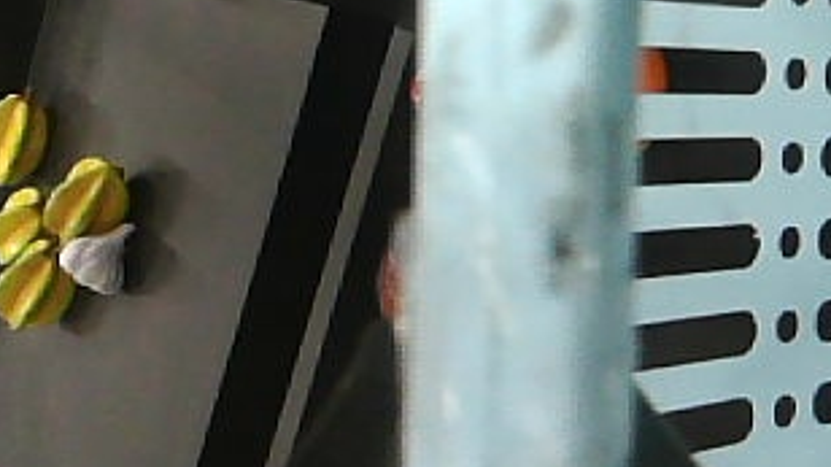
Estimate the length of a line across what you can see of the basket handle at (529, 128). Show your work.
Physical span ≈ 1.3 cm
Edge pixels: (417, 125), (635, 132)
Span in pixels = √((635 − 417)² + (132 − 125)²) = 218 px
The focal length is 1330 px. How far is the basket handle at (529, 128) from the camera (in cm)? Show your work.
Distance = focal length × physical span ÷ span in pixels = 1330 × 1.3 ÷ 218 = 7.9 cm
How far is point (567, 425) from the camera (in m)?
0.078
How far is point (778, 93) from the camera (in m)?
0.265
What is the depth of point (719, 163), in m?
0.258
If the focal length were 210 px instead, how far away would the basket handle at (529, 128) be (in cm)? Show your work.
Distance = focal length × physical span ÷ span in pixels = 210 × 1.3 ÷ 218 = 1.3 cm
